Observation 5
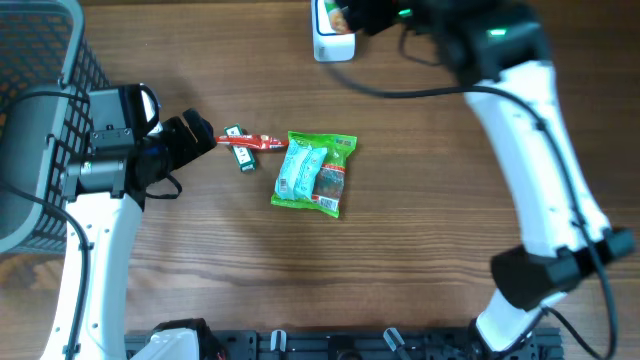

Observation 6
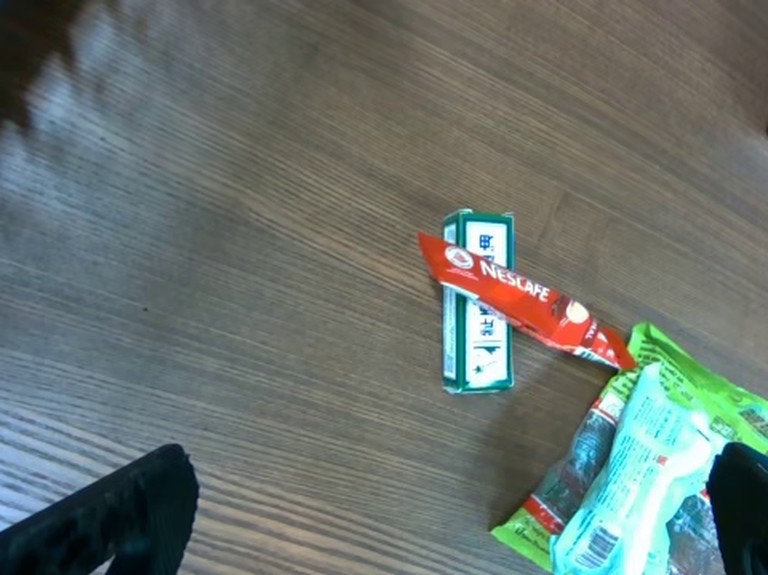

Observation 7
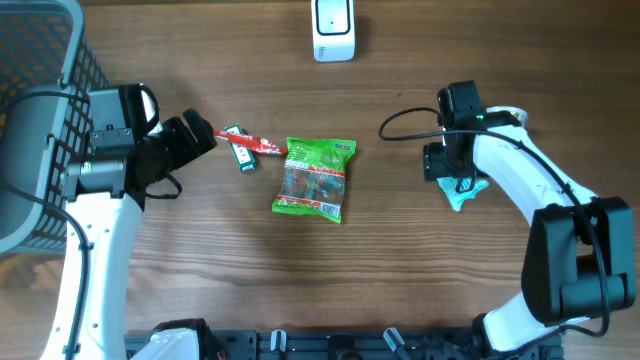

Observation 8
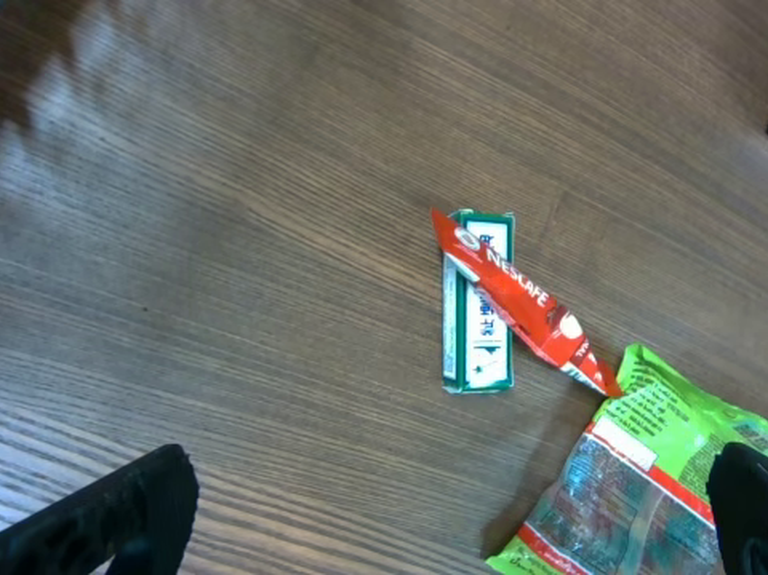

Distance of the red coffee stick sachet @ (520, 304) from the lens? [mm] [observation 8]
278
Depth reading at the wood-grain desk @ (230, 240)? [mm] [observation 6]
262
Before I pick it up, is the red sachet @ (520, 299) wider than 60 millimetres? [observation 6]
No.
